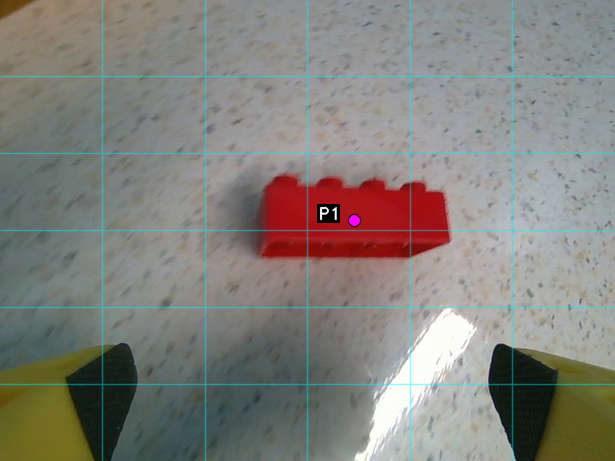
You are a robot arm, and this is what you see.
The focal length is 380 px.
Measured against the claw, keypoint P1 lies right.
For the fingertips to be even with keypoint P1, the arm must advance four centimetres.
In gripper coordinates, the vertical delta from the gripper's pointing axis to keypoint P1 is two centimetres up.
